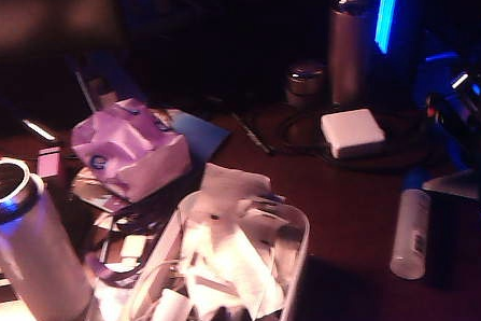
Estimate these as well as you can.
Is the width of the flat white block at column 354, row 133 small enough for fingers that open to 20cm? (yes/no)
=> Yes
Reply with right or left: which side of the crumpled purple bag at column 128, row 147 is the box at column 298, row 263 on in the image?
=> Right
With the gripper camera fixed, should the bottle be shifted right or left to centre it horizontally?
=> Left
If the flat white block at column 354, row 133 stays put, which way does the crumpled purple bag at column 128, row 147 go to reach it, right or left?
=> Right
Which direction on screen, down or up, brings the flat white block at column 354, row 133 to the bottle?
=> Down
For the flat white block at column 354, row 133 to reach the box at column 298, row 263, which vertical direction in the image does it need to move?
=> Down
